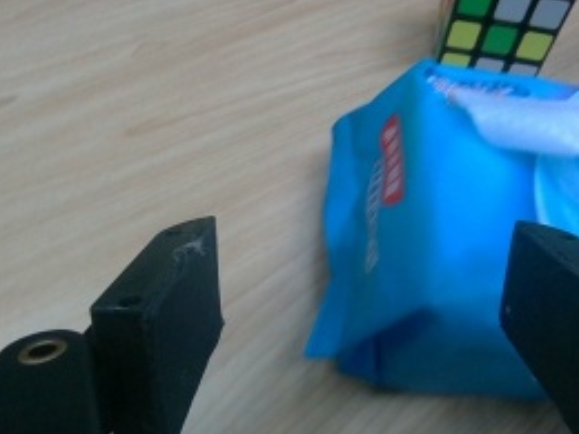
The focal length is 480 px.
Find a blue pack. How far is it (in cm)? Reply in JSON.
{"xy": [430, 192], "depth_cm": 14.7}
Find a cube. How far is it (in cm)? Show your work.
Pixel: (506, 7)
Edges: (442, 10), (562, 25)
Span in pixels = sqrt((562 - 442)**2 + (25 - 10)**2) = 121 px
Actual span ~ 5.9 cm
Depth = focal length * actual span / span in pixels = 480 * 5.9 / 121 = 23.4 cm
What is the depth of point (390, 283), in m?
0.145
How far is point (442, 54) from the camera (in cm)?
26.0
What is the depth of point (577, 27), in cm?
31.7
